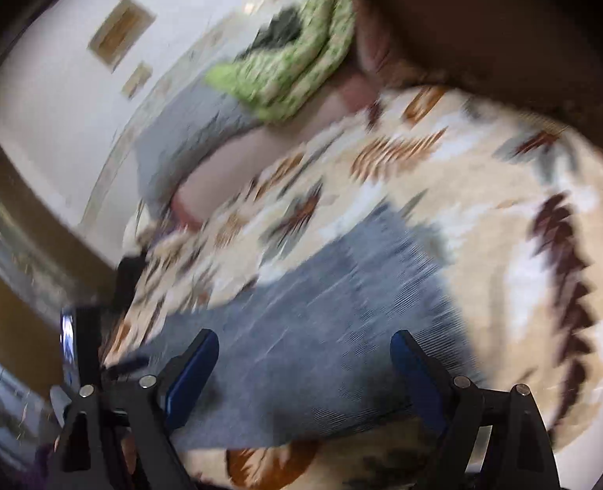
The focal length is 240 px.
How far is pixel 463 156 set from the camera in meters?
0.221

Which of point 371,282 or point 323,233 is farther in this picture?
point 323,233

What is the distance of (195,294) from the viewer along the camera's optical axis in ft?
1.473

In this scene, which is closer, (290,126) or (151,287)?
(290,126)

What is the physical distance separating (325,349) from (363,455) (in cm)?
8.7

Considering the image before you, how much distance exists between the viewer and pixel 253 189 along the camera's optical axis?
2.182 ft

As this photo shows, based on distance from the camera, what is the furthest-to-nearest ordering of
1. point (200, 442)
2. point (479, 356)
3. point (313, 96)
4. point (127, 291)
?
point (127, 291) > point (313, 96) > point (200, 442) > point (479, 356)

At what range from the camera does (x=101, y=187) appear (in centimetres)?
99.8

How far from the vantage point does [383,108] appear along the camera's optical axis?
0.484 meters

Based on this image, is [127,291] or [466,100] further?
[127,291]

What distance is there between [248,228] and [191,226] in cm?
47.7

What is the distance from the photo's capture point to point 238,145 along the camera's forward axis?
68.1 centimetres

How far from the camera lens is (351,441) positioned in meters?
0.122

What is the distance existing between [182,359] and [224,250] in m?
0.428

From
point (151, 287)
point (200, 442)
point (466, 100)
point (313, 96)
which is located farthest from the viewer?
point (151, 287)

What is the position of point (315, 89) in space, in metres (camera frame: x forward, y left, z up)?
(0.552, -0.036, 0.421)

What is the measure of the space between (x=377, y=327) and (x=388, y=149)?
0.290m

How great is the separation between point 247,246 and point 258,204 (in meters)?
0.135

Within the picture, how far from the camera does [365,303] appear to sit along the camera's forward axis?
0.171 metres

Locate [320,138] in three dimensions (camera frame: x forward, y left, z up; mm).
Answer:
(585, -48, 277)

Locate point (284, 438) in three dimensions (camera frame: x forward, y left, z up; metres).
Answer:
(0.136, 0.013, -0.143)

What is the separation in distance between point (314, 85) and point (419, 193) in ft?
1.579

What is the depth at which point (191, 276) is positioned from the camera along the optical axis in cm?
53.2
